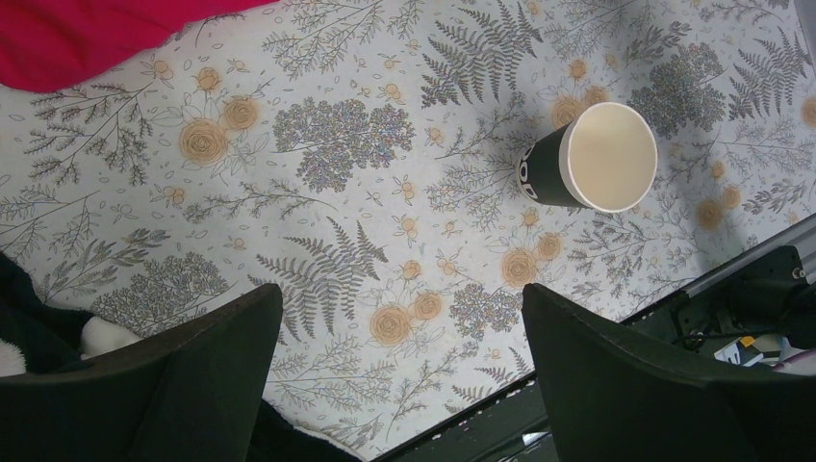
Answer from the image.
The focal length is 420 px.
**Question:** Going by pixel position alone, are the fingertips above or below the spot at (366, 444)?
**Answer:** above

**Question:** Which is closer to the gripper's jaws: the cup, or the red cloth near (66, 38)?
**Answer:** cup

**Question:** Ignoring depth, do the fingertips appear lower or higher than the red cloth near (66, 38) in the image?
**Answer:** lower

